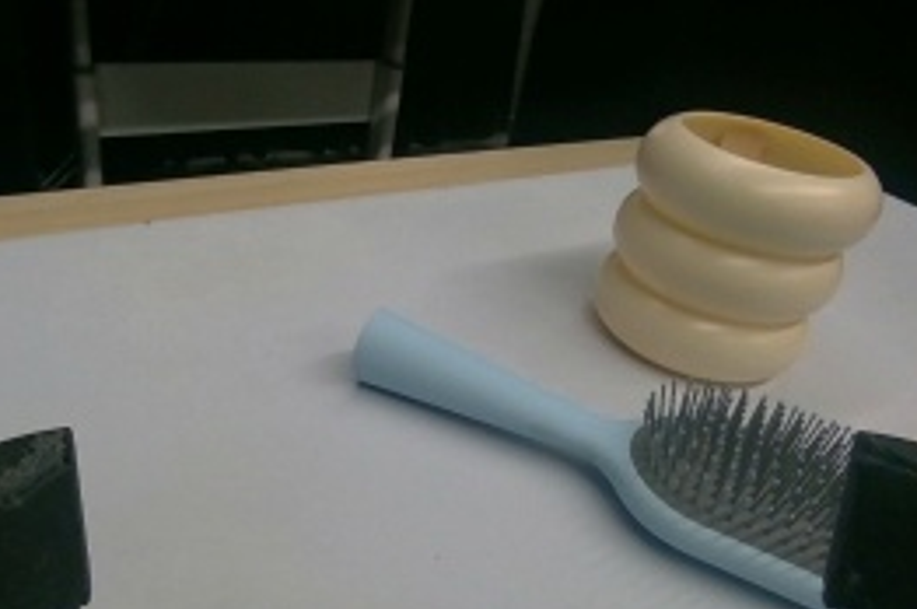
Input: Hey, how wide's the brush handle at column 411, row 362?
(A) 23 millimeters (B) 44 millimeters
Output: (A)
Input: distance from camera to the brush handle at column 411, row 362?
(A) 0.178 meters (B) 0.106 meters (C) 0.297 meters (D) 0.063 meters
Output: (C)
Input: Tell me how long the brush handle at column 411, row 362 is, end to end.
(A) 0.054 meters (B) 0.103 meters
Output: (B)
